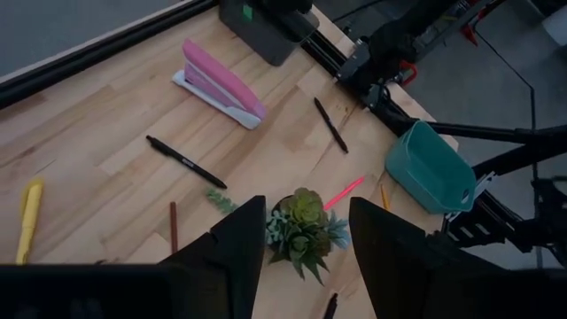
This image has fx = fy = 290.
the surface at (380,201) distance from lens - 61 centimetres.
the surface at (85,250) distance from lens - 35 centimetres.
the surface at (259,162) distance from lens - 52 centimetres.
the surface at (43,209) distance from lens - 35 centimetres.
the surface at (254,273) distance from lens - 9 centimetres.
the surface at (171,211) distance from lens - 41 centimetres.
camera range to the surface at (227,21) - 62 centimetres.
